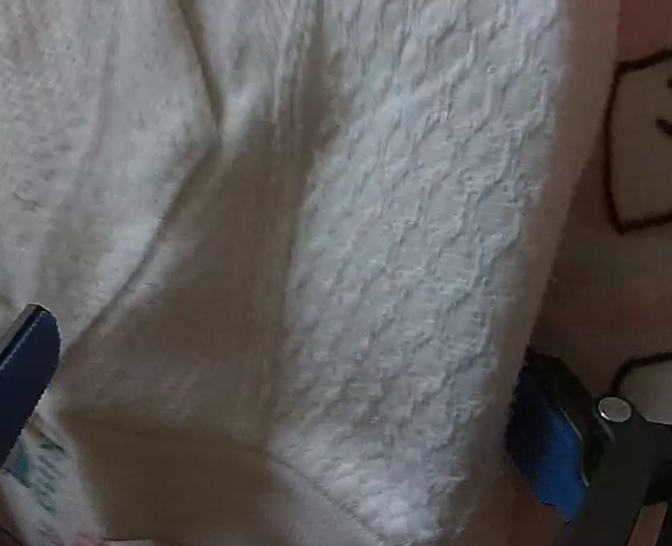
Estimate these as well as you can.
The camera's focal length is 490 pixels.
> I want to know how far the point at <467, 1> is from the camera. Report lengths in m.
approx. 0.087 m
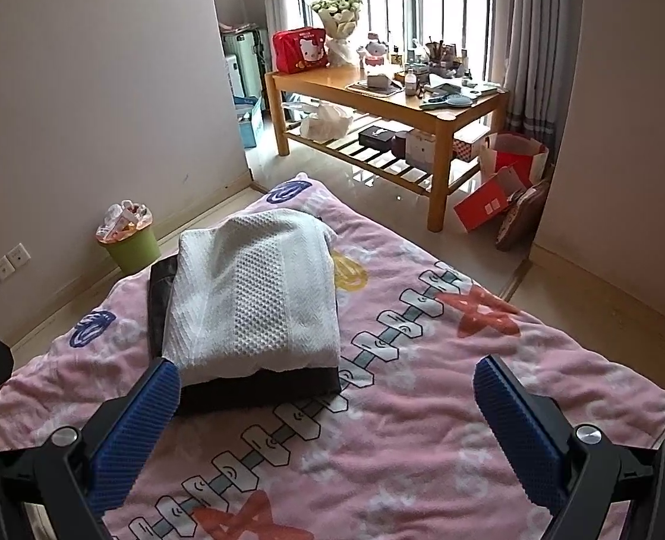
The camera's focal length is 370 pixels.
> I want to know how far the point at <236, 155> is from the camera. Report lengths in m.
approx. 1.756 m
